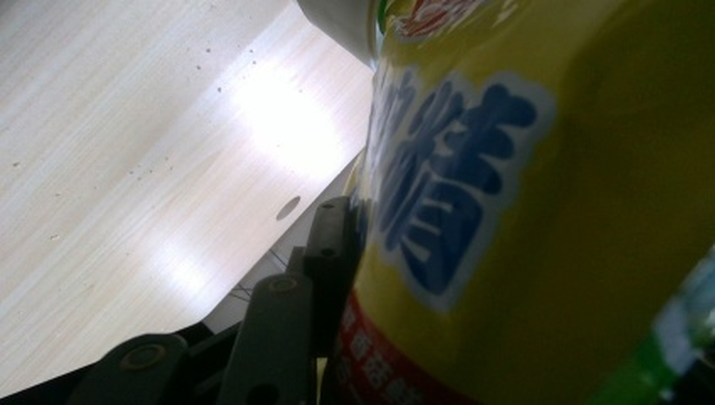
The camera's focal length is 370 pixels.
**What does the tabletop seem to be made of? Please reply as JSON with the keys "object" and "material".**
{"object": "tabletop", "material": "light wood or wood-look laminate"}

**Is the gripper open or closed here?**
It's hard to tell, because the yellow package hides much of the view around the gripper's black parts.

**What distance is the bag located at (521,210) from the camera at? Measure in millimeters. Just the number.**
50

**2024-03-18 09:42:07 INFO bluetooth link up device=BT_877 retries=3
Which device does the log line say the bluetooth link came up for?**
The log line gives the device as BT_877.

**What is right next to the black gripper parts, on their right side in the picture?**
a yellow package

